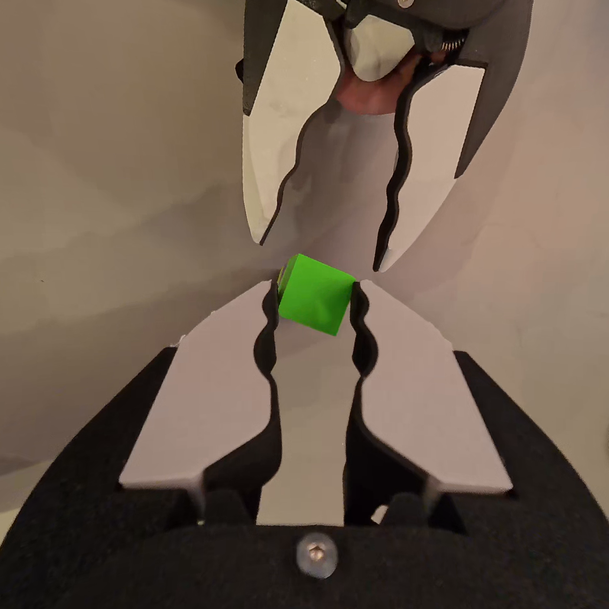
> In this image, which is closer: the spot at pixel (x=151, y=98) or the spot at pixel (x=497, y=510)?
the spot at pixel (x=497, y=510)
> Tell me if the spot at pixel (x=167, y=467) is farther away than the spot at pixel (x=115, y=374).
no
> For the spot at pixel (x=326, y=180) and the spot at pixel (x=435, y=199), which is farther from the camera?
the spot at pixel (x=326, y=180)
